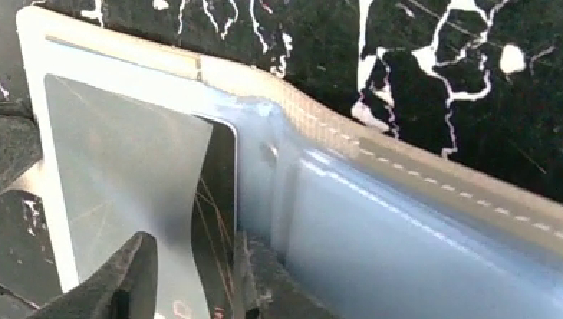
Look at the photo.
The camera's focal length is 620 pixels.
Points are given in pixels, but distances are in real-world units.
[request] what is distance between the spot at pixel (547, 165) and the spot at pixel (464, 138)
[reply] Estimated: 1.4 cm.
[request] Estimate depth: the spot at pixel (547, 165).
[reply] That's 10.9 cm.
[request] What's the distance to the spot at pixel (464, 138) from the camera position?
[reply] Looks like 11.4 cm.
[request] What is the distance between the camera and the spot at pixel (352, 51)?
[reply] Depth: 11.7 cm.
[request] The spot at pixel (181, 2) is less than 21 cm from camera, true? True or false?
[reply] True
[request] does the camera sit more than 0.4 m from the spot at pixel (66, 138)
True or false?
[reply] False
